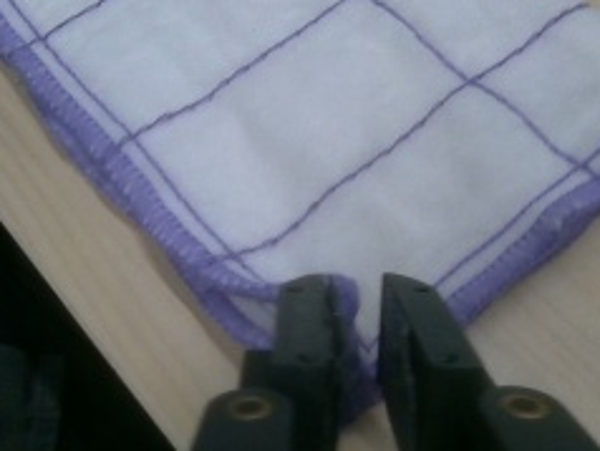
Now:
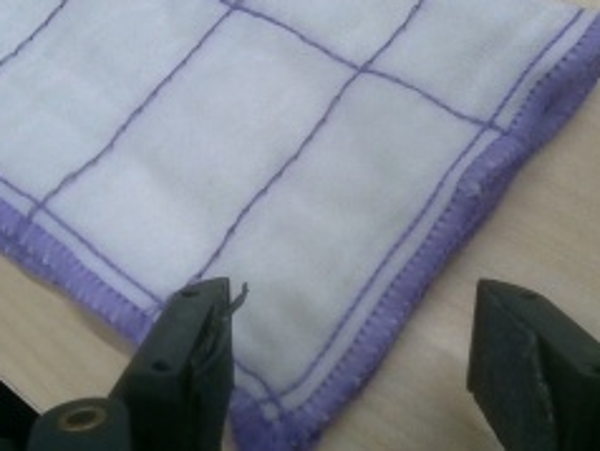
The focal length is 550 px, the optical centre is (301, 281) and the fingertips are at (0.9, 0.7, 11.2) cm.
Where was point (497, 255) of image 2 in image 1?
[558, 293]
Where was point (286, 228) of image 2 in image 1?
[366, 216]
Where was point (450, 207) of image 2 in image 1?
[526, 236]
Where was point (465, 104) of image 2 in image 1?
[563, 140]
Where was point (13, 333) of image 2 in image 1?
[78, 252]
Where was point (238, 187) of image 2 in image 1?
[328, 166]
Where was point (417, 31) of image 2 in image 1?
[532, 58]
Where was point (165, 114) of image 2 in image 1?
[270, 78]
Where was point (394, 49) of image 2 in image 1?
[506, 69]
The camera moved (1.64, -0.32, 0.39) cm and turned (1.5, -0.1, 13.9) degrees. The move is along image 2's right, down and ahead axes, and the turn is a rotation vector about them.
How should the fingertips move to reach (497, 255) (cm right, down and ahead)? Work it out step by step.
Match in image 1: (558, 293)
Lens distortion: small
Without the rotation = (558, 293) rotated by (-1.5, 0.1, -13.9) degrees = (556, 245)
Parallax in x = 556 − 497 = 59 px
Pixels from centre = 556 − 301 = 255 px
Depth = (focal length × move right − pixels from centre × move ahead) / parallax = (550 × 1.64 − 255 × 0.39) / 59 = (902 − 99.45) / 59 = 802.55 / 59 = 13.6 cm
Right of the camera = (x − centre x) × depth / focal length = (497 − 301) × 13.6 / 550 = 4.8 cm
Down from the camera = (y − centre y) × depth / focal length = (255 − 281) × 13.6 / 550 = -0.6 cm
From the fingertips = (right, down, depth) − fingertips = (4.8, -0.6, 13.6) − (0.9, 0.7, 11.2) = (3.9, -1.3, 2.4) cm
Between the fingers? no
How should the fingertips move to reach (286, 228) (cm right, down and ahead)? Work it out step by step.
Match in image 1: (366, 216)
Lens distortion: small
Without the rotation = (366, 216) rotated by (-1.5, 0.1, -13.9) degrees = (351, 217)
Parallax in x = 351 − 286 = 65 px
Pixels from centre = 351 − 301 = 50 px
Depth = (focal length × move right − pixels from centre × move ahead) / parallax = (550 × 1.64 − 50 × 0.39) / 65 = (902 − 19.5) / 65 = 882.5 / 65 = 13.6 cm
Right of the camera = (x − centre x) × depth / focal length = (286 − 301) × 13.6 / 550 = -0.4 cm
Down from the camera = (y − centre y) × depth / focal length = (228 − 281) × 13.6 / 550 = -1.3 cm
From the fingertips = (right, down, depth) − fingertips = (-0.4, -1.3, 13.6) − (0.9, 0.7, 11.2) = (-1.3, -2.0, 2.4) cm
Between the fingers? no
